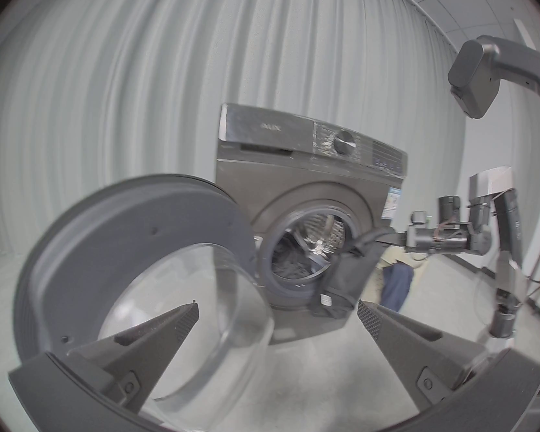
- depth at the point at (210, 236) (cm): 22.3
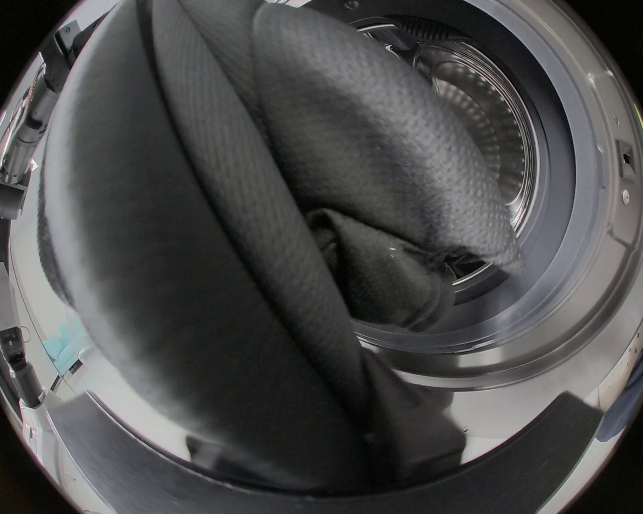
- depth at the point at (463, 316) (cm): 12.5
